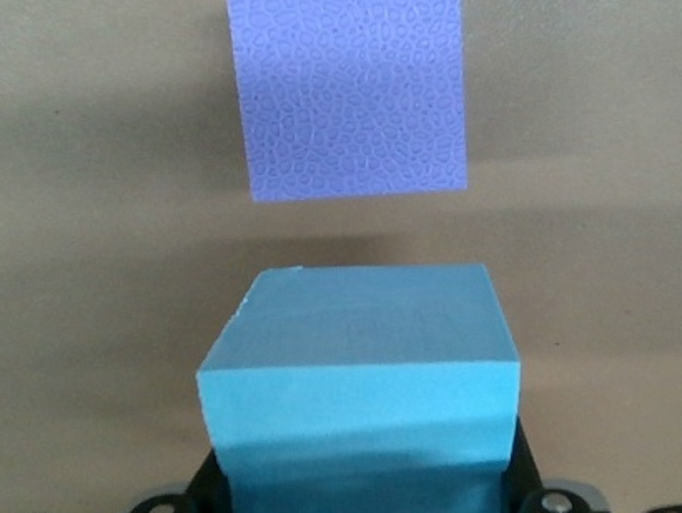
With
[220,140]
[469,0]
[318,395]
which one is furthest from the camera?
[220,140]

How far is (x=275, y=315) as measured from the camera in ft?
0.49

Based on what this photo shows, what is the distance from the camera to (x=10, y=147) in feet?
0.81

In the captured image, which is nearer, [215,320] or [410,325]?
[410,325]

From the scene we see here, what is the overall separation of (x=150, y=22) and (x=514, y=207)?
0.474 feet

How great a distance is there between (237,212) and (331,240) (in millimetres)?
37

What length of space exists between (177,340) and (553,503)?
18.5 centimetres

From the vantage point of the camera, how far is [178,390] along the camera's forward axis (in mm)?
276

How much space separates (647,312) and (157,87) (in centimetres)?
20.4

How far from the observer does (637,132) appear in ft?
0.72

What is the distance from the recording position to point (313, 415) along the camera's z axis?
0.419ft

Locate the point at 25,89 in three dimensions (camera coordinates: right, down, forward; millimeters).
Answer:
(-110, -59, 237)

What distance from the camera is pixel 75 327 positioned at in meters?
0.27

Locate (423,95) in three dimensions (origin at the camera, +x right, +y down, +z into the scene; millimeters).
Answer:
(22, -42, 165)

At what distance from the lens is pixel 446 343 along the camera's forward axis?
13.0cm

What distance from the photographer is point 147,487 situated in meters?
0.29

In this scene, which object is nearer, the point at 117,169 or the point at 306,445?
the point at 306,445

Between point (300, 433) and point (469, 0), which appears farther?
point (469, 0)

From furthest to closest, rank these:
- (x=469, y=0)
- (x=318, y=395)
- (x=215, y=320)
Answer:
(x=215, y=320)
(x=469, y=0)
(x=318, y=395)

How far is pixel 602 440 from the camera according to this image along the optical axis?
0.27 metres

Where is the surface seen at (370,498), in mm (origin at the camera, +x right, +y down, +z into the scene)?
(6, 49, 133)

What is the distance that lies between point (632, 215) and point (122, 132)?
7.51 inches

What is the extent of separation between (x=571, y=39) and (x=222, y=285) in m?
0.16
